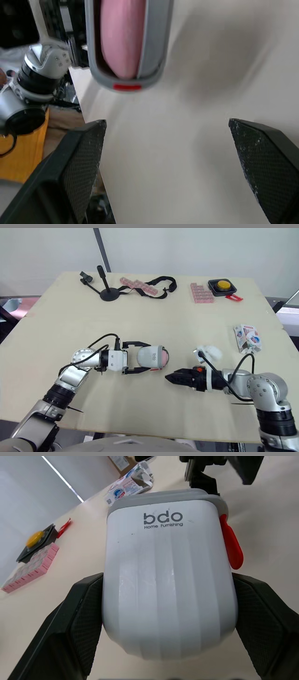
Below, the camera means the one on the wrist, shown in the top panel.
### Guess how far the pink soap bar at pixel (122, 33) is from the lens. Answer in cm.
7.5

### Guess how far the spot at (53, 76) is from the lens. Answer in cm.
30.2

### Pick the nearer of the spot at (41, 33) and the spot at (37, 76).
spot at (41, 33)

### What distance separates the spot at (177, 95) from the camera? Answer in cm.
16.5

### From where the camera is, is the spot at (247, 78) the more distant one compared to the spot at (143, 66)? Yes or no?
Yes.

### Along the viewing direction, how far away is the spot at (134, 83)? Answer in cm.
9.2

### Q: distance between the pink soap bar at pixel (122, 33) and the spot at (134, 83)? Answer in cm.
2.5

